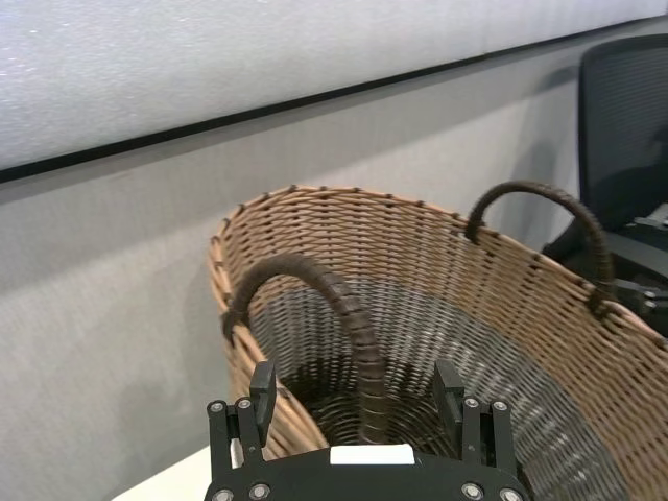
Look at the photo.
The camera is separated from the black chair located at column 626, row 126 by 1.075 meters.
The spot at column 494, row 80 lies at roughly 0.865 meters from the camera.
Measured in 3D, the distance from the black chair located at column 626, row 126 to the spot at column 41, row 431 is 1.395 meters.
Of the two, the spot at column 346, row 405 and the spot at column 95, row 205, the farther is the spot at column 346, row 405.
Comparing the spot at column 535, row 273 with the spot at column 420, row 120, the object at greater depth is the spot at column 420, row 120.
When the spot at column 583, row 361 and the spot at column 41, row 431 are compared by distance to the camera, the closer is the spot at column 583, row 361.
